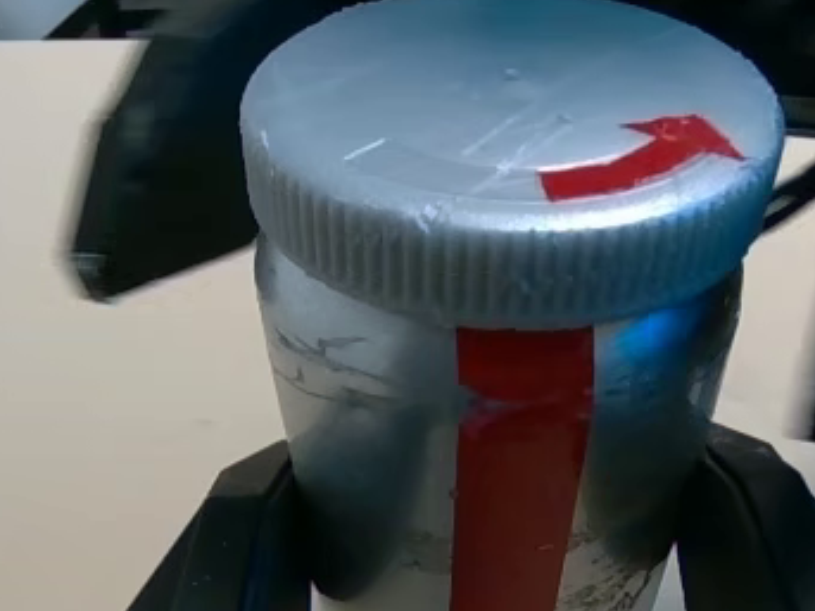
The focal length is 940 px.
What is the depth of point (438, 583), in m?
0.107
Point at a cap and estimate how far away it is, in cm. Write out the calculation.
Location: (497, 155)
Edges: (245, 158), (778, 158)
Size in pixels = 778 − 245 = 533 px
True size ≈ 4.9 cm
Depth = focal length × true size ÷ size in pixels = 940 × 4.9 ÷ 533 = 8.6 cm
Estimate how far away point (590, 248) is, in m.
0.077
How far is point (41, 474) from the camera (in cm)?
31.7
